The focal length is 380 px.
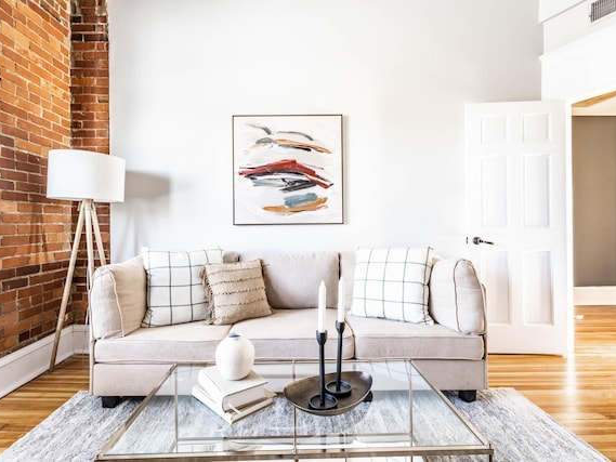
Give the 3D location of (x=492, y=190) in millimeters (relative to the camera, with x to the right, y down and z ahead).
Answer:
(1436, -313, 3040)

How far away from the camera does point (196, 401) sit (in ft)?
4.76

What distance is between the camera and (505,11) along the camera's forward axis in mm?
3137

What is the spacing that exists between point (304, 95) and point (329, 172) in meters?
0.66

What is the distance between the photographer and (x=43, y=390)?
2.37 m

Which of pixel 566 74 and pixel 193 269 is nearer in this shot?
pixel 193 269

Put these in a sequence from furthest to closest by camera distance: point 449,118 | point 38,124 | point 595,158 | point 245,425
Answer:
1. point 595,158
2. point 449,118
3. point 38,124
4. point 245,425

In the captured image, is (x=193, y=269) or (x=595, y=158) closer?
(x=193, y=269)

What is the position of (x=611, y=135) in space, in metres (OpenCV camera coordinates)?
(3.78, -1.19, 4.89)

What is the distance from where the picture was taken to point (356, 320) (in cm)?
241

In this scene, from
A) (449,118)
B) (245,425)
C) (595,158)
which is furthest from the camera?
(595,158)

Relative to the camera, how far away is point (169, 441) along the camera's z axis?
123cm

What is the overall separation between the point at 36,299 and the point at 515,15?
422cm

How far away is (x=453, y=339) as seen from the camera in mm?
2143

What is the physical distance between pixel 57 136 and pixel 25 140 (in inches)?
14.7

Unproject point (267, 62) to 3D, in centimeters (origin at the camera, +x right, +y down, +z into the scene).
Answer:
(-33, -137, 310)

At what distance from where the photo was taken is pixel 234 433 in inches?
49.8

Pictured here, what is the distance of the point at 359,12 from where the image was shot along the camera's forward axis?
311cm

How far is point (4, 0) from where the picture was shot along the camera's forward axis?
2359mm

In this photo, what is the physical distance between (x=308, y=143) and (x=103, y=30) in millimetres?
1896

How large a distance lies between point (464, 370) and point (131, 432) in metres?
1.71

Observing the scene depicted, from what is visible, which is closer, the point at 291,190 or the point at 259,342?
the point at 259,342

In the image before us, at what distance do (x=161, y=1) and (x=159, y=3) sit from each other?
24 mm
